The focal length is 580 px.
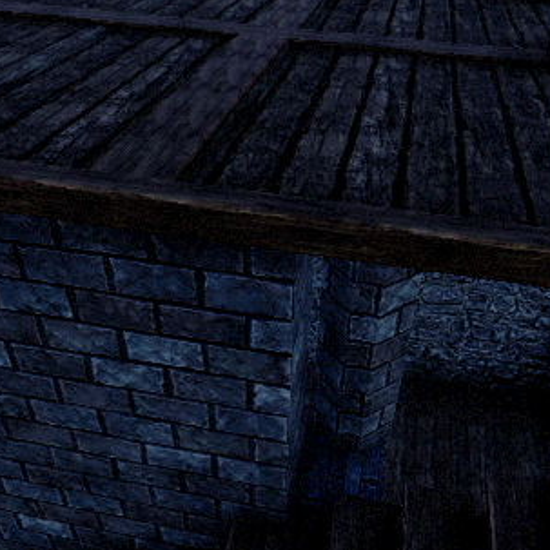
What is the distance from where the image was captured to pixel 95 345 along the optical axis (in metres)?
2.59

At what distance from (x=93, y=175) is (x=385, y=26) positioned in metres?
2.82

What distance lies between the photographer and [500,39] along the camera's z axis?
152 inches

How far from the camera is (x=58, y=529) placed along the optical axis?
3.67 m

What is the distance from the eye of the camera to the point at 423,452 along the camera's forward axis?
13.0 m

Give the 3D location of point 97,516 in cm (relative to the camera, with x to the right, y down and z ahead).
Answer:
(-103, 141, 348)

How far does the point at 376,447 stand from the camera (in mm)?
3532

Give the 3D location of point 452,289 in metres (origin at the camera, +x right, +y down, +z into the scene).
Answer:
(4.10, 0.33, 13.05)

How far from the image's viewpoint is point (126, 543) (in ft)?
11.8

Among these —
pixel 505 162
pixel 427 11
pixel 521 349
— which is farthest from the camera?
pixel 521 349

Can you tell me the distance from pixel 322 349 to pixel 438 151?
53.1 inches

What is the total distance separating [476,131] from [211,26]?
203cm

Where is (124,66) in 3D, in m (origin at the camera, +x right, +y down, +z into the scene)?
(-0.80, -1.12, 3.16)

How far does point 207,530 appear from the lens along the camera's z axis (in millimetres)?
3309

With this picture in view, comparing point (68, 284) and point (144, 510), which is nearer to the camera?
point (68, 284)

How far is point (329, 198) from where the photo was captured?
2.04 metres

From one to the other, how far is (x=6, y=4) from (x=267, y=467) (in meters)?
3.54

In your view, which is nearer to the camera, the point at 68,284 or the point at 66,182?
the point at 66,182

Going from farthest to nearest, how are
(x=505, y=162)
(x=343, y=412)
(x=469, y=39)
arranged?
(x=469, y=39) > (x=343, y=412) > (x=505, y=162)

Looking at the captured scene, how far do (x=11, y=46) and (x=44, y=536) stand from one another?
117 inches

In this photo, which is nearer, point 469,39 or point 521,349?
point 469,39

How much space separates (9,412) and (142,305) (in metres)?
1.19

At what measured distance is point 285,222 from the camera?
1900 mm
